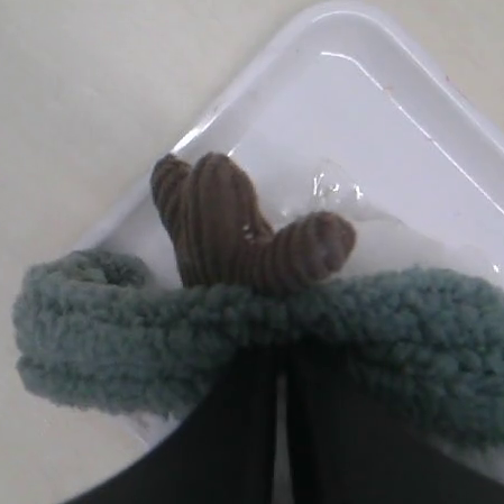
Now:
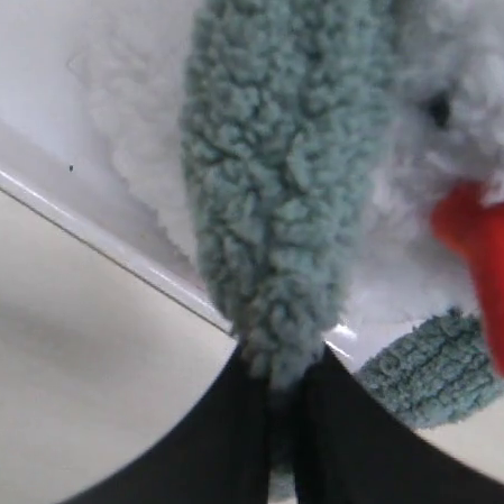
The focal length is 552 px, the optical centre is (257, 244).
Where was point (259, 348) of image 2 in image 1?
on the gripper
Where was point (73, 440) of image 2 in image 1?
out of view
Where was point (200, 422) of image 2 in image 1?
on the gripper
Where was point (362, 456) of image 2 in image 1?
on the gripper
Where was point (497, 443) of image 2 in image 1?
out of view
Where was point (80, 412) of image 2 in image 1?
out of view
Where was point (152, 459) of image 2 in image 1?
on the gripper
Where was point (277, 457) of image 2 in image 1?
on the gripper
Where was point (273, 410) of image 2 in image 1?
on the gripper
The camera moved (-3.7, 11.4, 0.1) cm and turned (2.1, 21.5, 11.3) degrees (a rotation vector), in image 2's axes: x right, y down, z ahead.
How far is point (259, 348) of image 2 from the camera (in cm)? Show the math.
In image 1: it moves with the camera, so can't triangulate
Estimated depth ≈ 9.6 cm
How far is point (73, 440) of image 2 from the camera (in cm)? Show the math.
In image 1: out of view, so can't triangulate
Estimated depth ≈ 21.0 cm
